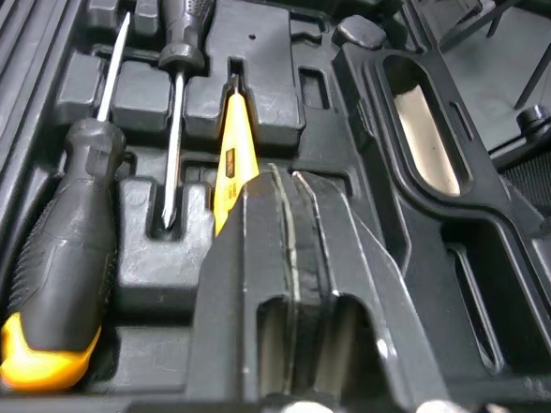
the spot at pixel (278,214) z distance from camera ... 6.9 centimeters
nearer the camera, the spot at pixel (445,273) or the spot at pixel (12,264) ... the spot at pixel (12,264)
est. distance the spot at pixel (478,204) to the spot at pixel (415,209) ... 2.9 centimeters
depth of the spot at pixel (478,204) ... 16.2 centimeters
the spot at pixel (118,116) range from camera ... 14.0 centimeters
farthest of the spot at pixel (415,209) and the spot at pixel (17,139) ... the spot at pixel (415,209)
